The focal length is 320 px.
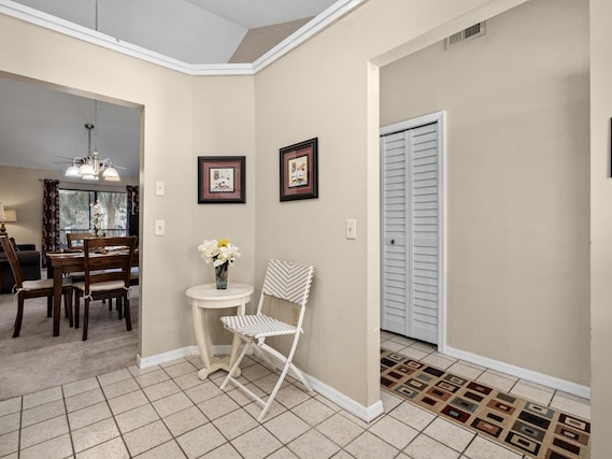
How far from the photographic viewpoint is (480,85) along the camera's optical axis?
256 centimetres

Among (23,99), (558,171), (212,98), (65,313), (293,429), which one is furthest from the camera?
(23,99)

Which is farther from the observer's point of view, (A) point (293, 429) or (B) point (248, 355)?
(B) point (248, 355)

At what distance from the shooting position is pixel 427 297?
9.68 ft

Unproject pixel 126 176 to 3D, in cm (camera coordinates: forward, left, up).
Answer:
(879, 510, 149)

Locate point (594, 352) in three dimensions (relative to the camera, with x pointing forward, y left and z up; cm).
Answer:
(123, -108, -46)

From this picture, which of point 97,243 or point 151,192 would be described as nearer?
point 151,192

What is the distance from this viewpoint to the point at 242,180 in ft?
9.01

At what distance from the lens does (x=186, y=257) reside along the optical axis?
2.69 m

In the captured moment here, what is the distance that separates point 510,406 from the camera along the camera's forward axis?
2.03 metres

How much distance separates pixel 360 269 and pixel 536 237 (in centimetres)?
137

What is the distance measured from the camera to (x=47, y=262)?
3.65m

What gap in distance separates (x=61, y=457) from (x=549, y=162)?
338cm

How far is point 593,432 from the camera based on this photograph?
48.3 inches

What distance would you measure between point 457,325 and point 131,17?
4157mm

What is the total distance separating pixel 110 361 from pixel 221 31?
335 centimetres

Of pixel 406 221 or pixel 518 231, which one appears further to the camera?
pixel 406 221

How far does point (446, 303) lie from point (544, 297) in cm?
70

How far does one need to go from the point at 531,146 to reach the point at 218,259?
2405mm

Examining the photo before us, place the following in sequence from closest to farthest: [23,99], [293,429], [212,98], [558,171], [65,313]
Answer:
[293,429], [558,171], [212,98], [65,313], [23,99]

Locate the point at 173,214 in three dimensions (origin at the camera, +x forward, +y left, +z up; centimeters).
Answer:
(263, 112, 13)

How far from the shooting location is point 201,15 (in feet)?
10.1

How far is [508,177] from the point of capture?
8.03 feet
